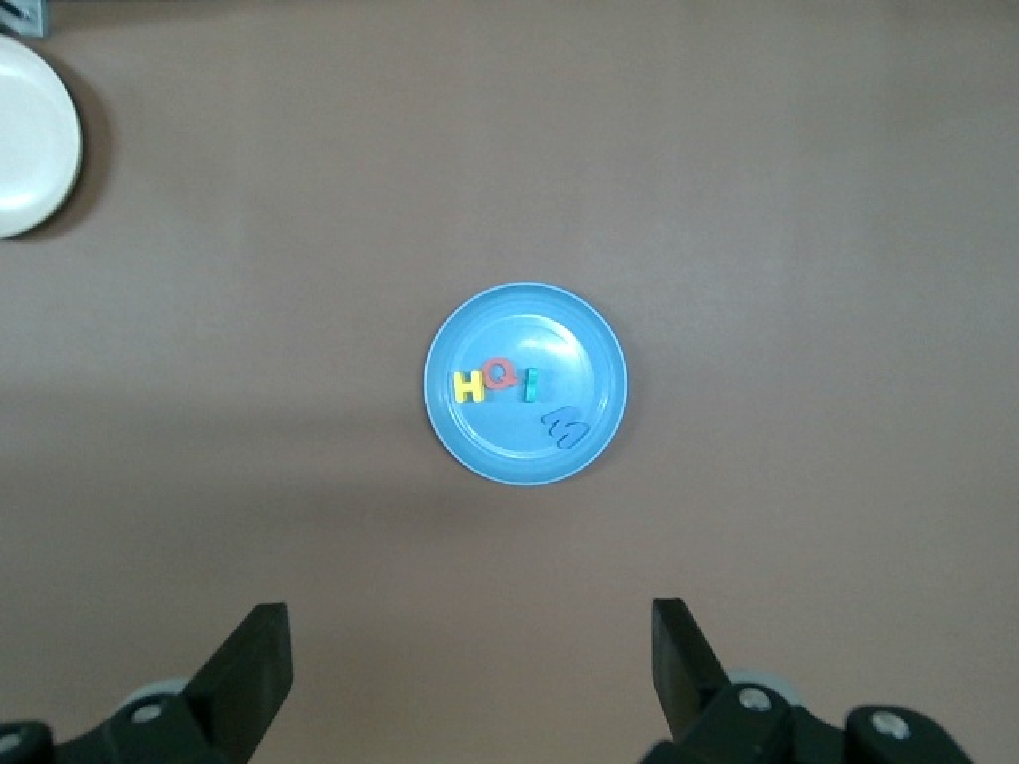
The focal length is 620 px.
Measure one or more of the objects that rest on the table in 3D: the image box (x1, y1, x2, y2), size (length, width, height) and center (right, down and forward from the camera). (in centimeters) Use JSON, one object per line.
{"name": "blue plate", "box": [424, 283, 627, 485], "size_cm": [19.5, 19.1, 1.7], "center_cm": [1.5, 0.2, 61.2]}

